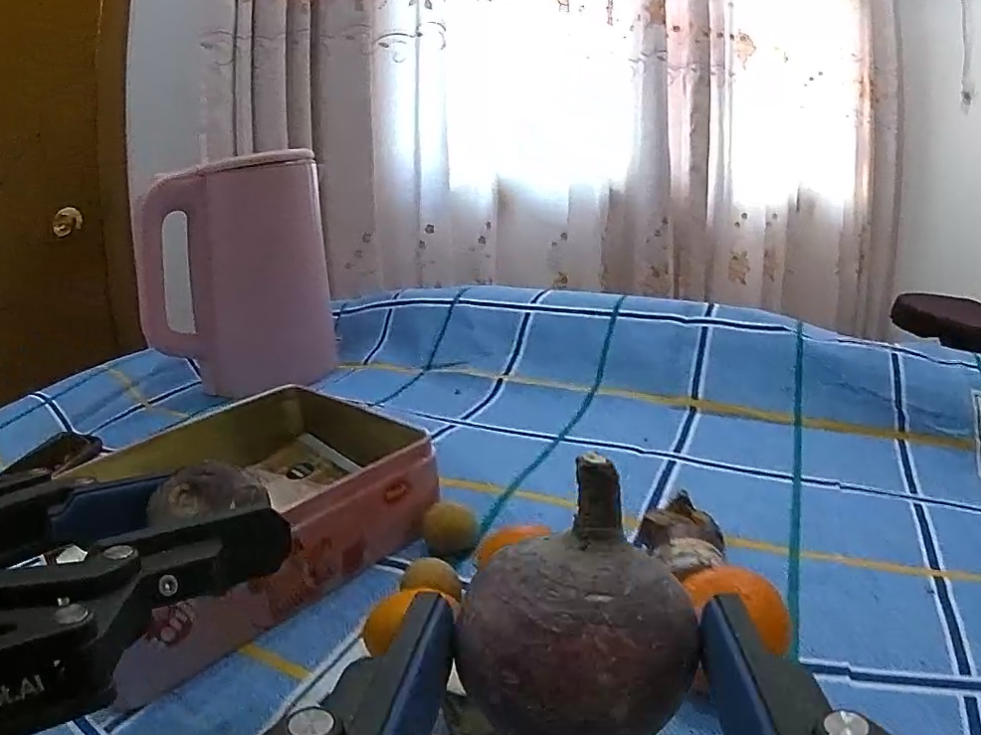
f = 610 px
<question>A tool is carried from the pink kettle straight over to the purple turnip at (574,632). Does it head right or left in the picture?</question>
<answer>Right.</answer>
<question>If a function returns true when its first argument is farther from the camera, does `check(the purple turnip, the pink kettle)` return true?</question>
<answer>No.</answer>
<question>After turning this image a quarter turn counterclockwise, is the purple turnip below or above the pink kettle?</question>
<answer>Above.</answer>
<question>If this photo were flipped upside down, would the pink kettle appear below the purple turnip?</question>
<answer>Yes.</answer>
